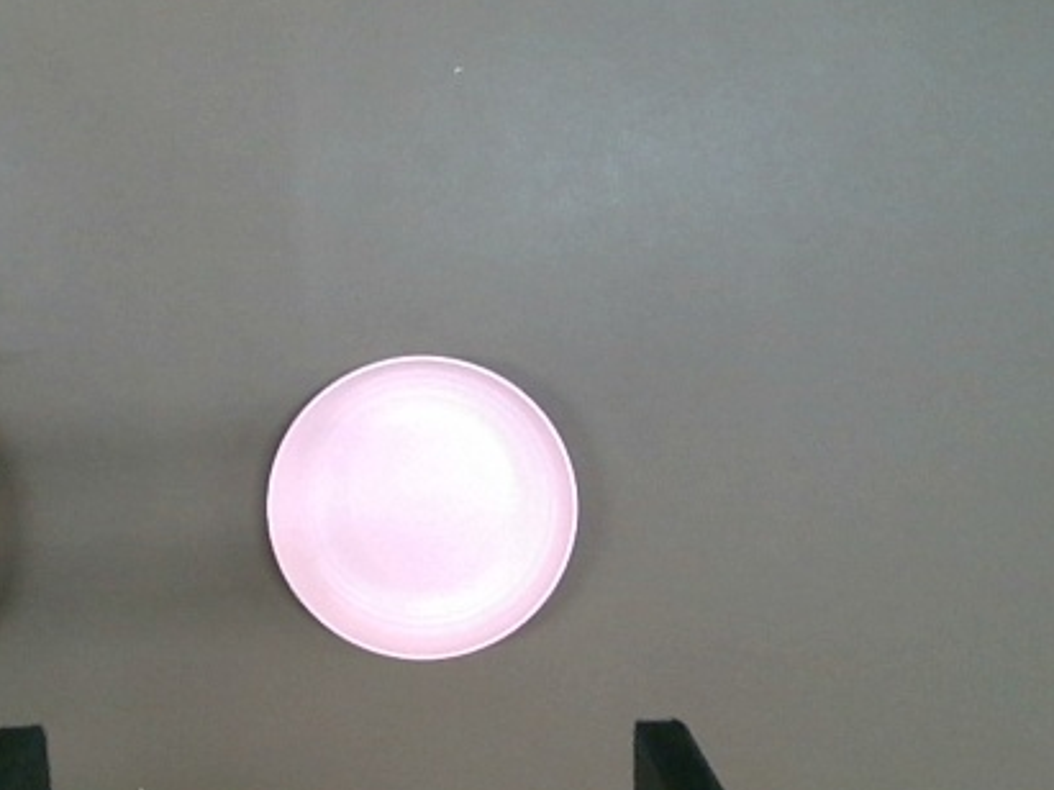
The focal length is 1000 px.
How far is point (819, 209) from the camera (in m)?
0.62
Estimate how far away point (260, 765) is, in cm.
67.4
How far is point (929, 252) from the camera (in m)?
0.63
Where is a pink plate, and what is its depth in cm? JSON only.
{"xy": [421, 498], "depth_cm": 64.3}
